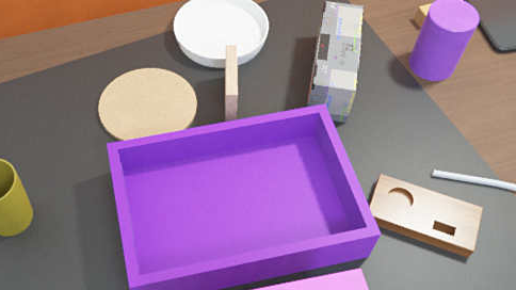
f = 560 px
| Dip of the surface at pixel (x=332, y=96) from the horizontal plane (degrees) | 90 |
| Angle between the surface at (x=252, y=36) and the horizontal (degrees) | 0 |
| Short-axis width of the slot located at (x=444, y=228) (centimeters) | 1.0 |
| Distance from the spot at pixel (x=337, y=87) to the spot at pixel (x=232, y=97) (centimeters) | 9.4 |
